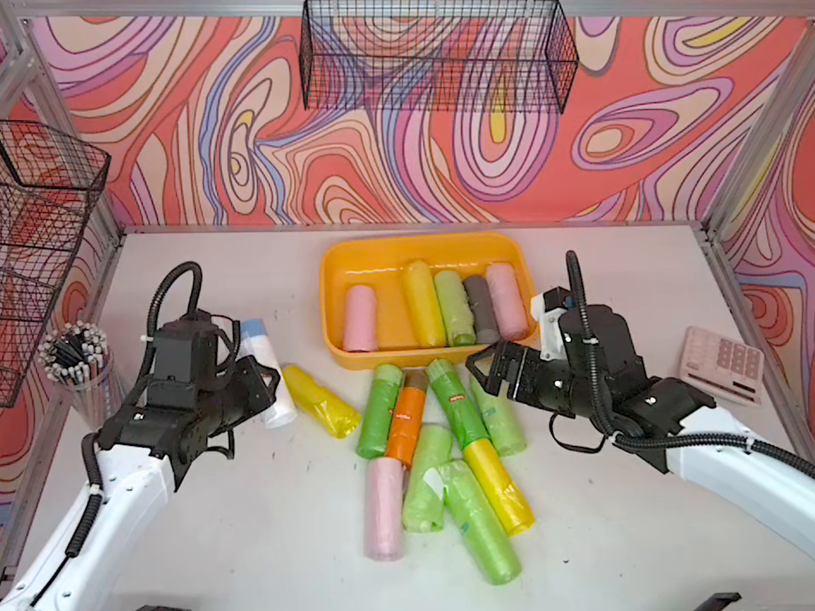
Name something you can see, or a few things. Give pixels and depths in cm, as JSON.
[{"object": "pink trash bag roll", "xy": [385, 478], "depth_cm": 86.8}, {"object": "orange trash bag roll", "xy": [401, 444], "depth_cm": 91.9}, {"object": "green roll beside orange", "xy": [382, 404], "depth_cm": 94.8}, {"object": "large green trash bag roll", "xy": [488, 545], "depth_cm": 81.4}]
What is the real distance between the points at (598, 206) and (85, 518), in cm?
105.2
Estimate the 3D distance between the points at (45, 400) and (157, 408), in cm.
52.6
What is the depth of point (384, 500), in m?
0.85
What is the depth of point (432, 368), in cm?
98.3
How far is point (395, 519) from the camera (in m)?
0.83
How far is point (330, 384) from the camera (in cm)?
100.7
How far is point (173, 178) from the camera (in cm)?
116.2
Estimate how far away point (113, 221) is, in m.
1.22
